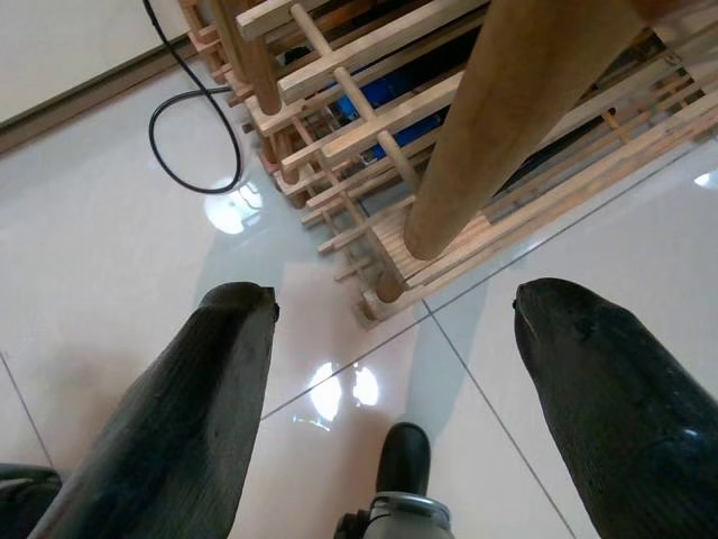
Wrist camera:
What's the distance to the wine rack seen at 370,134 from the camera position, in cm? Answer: About 22.2 centimetres.
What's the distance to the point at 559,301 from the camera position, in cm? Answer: About 8.4 centimetres.
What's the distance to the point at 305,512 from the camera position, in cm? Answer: About 64.4 centimetres.
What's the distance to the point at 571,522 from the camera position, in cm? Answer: About 63.4 centimetres.
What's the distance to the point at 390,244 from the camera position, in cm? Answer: About 23.0 centimetres.
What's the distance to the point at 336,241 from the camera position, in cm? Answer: About 62.5 centimetres.
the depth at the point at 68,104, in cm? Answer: About 72.7 centimetres.
